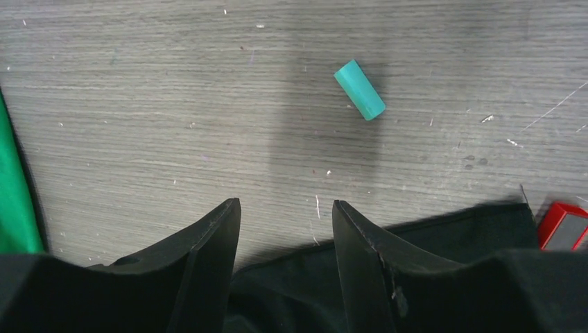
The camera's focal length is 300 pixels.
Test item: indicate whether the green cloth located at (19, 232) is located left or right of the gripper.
left
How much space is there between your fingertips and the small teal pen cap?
7.3cm
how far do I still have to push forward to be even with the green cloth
4.9cm
